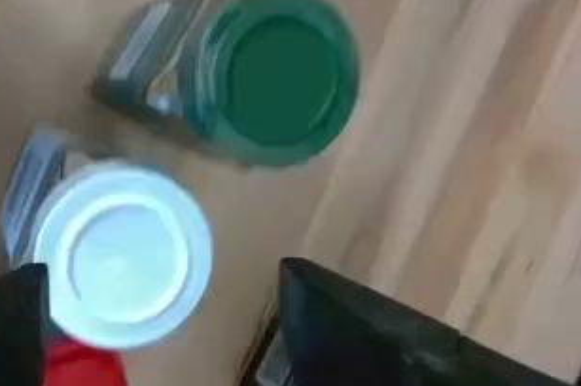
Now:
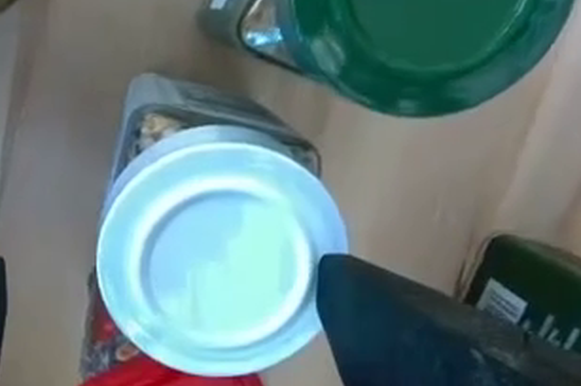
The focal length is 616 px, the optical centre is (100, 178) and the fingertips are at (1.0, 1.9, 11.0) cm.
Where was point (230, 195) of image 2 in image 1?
[136, 208]
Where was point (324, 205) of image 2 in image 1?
[199, 226]
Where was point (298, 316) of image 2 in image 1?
[172, 305]
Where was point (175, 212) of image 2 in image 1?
[97, 218]
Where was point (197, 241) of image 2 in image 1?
[110, 241]
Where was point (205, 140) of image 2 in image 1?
[120, 167]
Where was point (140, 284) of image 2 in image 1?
[67, 273]
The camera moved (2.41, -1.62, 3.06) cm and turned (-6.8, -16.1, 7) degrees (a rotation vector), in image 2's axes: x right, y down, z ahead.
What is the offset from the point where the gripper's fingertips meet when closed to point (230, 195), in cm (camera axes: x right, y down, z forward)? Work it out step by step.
In image 1: (136, 208)
Lens distortion: small
Corrected for the turn = (136, 208) rotated by (6.8, 16.1, -7) degrees = (317, 118)
Disparity in x = 317 − 230 = 87 px
Pixels from centre = 317 − 100 = 217 px
Depth = (focal length × move right − pixels from centre × move ahead) ÷ disparity = (616 × 2.41 − 217 × 3.06) ÷ 87 = (1484.56 − 664.02) ÷ 87 = 820.54 ÷ 87 = 9.4 cm
Right of the camera = (x − centre x) × depth ÷ focal length = (230 − 100) × 9.4 ÷ 616 = 2.0 cm
Down from the camera = (y − centre y) × depth ÷ focal length = (195 − 178) × 9.4 ÷ 616 = 0.3 cm
From the fingertips = (right, down, depth) − fingertips = (2.0, 0.3, 9.4) − (1.0, 1.9, 11.0) = (1.0, -1.6, -1.6) cm
Would the fingertips close on that exact spot? no
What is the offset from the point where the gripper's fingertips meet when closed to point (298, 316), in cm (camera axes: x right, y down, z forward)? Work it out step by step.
In image 1: (172, 305)
Lens distortion: small
Corrected for the turn = (172, 305) rotated by (6.8, 16.1, -7) degrees = (367, 216)
Disparity in y = 216 − 316 = -100 px
Pixels from centre = 216 − 178 = 38 px
Depth = (focal length × move down − pixels from centre × move ahead) ÷ disparity = (616 × (-1.62) − 38 × 3.06) ÷ (-100) = (-997.92 − 116.28) ÷ (-100) = -1114.2 ÷ (-100) = 11.1 cm
Right of the camera = (x − centre x) × depth ÷ focal length = (298 − 100) × 11.1 ÷ 616 = 3.6 cm
Down from the camera = (y − centre y) × depth ÷ focal length = (316 − 178) × 11.1 ÷ 616 = 2.5 cm
From the fingertips = (right, down, depth) − fingertips = (3.6, 2.5, 11.1) − (1.0, 1.9, 11.0) = (2.6, 0.6, 0.1) cm
Would the fingertips close on that exact spot? maybe
